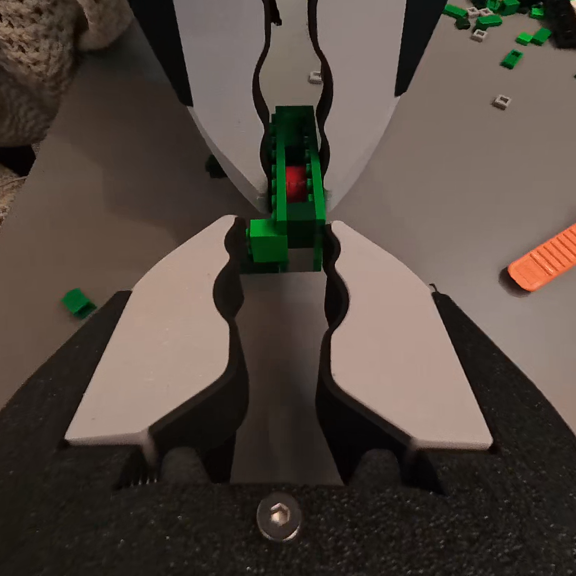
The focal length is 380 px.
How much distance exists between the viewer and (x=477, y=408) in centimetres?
7.0

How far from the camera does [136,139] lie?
210 millimetres

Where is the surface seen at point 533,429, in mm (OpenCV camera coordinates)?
(41, 23, 67)

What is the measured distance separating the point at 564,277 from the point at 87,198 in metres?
0.238

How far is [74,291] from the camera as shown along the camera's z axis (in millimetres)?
164

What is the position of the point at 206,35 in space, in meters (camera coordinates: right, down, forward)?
(-0.025, -0.077, 0.108)

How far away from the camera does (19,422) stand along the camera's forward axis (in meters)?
0.066

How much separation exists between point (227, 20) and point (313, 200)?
6.1 cm

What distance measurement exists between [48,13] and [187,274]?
213mm

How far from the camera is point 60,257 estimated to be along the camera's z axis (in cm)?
18.0

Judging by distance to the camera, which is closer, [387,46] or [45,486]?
[45,486]

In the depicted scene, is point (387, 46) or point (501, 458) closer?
point (501, 458)

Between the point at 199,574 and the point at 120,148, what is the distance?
0.213 metres

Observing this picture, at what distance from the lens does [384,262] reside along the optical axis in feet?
0.344

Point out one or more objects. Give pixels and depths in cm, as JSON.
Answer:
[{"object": "small brick", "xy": [267, 238], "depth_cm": 13.1}, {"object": "orange brick separator", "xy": [574, 243], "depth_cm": 18.1}, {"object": "assembly", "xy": [316, 191], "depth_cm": 13.2}, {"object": "grey table", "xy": [485, 305], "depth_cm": 17.4}]

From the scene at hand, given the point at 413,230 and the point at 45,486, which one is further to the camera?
the point at 413,230

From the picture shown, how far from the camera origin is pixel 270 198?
15.2 cm

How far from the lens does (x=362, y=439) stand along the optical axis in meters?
0.073
